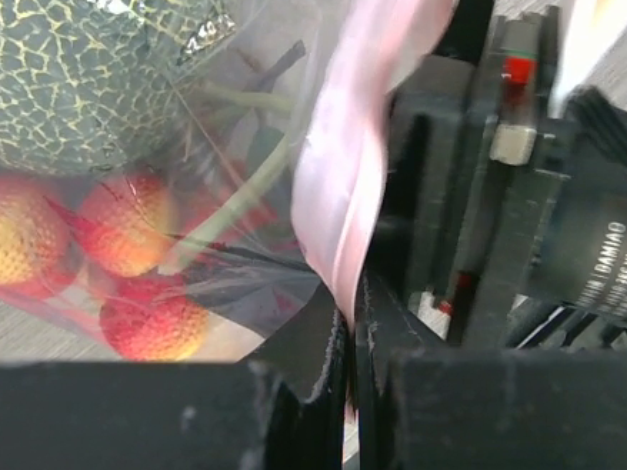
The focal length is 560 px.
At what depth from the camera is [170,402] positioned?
0.034 meters

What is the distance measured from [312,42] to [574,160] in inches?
7.96

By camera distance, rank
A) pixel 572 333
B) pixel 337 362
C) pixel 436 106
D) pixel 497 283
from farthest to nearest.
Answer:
pixel 572 333, pixel 497 283, pixel 436 106, pixel 337 362

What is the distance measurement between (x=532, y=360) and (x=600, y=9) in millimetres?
105

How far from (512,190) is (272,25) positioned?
0.716 ft

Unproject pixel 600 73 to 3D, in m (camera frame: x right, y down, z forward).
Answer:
(0.207, -0.116, 0.379)

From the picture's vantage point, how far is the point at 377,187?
0.116 meters

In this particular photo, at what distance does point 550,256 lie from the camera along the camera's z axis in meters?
0.138

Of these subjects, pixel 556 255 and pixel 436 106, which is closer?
pixel 436 106

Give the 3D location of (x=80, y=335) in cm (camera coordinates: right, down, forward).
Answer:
(-12.3, 5.3, 31.6)

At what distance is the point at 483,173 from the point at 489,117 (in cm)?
1.4

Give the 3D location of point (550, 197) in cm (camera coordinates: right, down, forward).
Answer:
(5.2, -0.8, 11.9)

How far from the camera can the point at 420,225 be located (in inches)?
4.88

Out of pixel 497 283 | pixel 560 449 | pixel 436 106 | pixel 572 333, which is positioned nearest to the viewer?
pixel 560 449

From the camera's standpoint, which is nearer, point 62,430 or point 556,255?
point 62,430

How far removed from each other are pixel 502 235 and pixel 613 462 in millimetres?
102

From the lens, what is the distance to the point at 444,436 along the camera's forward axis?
31 mm

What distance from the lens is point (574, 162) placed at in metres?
0.130

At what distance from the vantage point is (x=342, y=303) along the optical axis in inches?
4.35

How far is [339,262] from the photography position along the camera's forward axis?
0.118 m

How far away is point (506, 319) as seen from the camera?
143 mm
